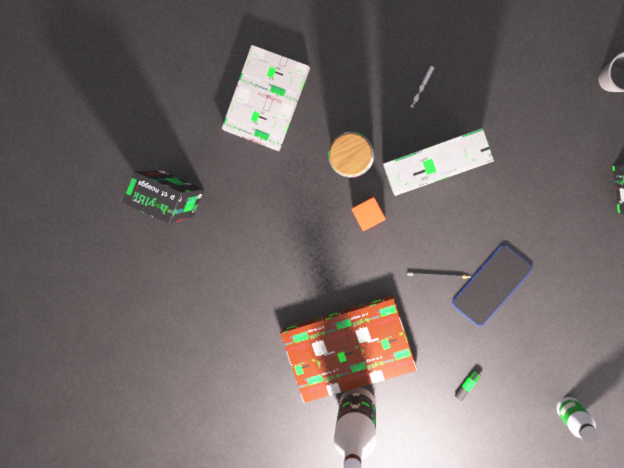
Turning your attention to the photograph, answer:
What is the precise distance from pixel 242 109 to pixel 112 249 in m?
0.410

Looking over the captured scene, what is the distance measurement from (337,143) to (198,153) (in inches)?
13.03

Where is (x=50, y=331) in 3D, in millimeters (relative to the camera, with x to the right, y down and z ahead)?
(-570, 212, 1501)

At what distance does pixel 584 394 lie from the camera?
1407 millimetres

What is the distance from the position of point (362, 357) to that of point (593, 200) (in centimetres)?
54.1

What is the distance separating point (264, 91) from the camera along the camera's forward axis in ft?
4.509

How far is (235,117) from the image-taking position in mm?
1385

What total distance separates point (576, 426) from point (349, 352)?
1.430 ft

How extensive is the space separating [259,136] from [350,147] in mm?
219

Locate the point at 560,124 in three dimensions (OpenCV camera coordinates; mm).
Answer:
(475, -209, 1362)

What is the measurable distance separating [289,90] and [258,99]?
63 mm

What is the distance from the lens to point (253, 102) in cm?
137.8

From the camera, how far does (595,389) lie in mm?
1404

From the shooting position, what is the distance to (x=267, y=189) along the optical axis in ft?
4.680

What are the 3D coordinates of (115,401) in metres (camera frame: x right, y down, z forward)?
(-0.427, 0.365, 1.503)

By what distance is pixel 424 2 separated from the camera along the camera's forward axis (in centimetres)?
136.3

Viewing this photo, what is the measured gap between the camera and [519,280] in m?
1.389

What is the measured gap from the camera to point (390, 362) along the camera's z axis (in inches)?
54.93
